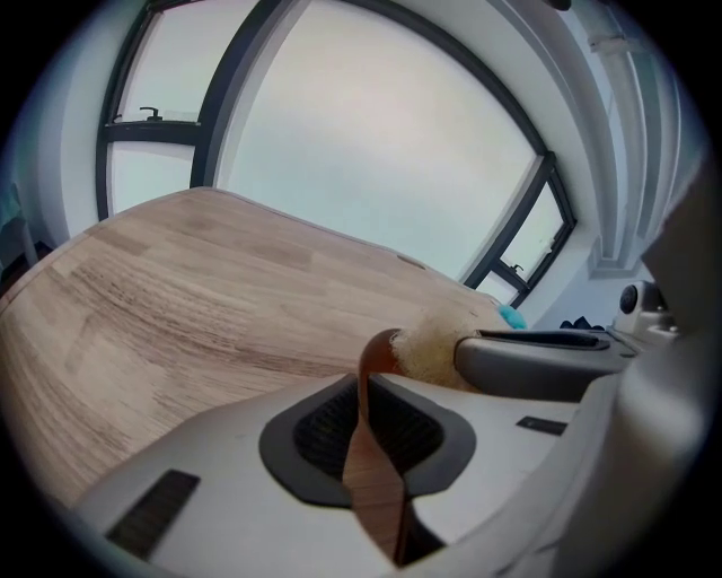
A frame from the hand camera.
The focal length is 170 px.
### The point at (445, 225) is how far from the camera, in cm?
85.4 cm.

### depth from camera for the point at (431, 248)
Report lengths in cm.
93.3 cm.

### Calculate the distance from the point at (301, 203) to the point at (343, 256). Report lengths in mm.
527 mm.

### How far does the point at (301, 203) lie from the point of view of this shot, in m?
0.698 m.

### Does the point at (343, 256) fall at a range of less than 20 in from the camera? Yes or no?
Yes.

